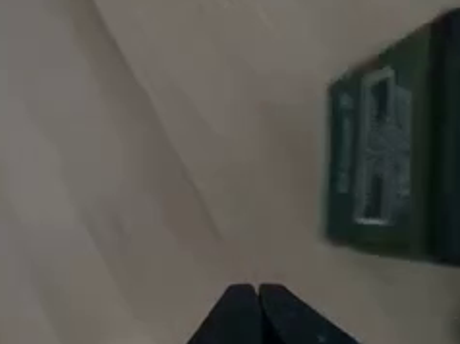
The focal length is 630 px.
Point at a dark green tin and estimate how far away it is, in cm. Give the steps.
Location: (447, 134)
Endpoints: (440, 264), (449, 11)
Span in pixels = sqrt((449 - 440)^2 + (264 - 11)^2) = 253 px
Actual span ≈ 5.5 cm
Depth = focal length * actual span / span in pixels = 630 * 5.5 / 253 = 13.7 cm
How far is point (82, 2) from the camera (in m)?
0.35
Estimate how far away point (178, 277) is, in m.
0.35
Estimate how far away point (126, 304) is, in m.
0.35
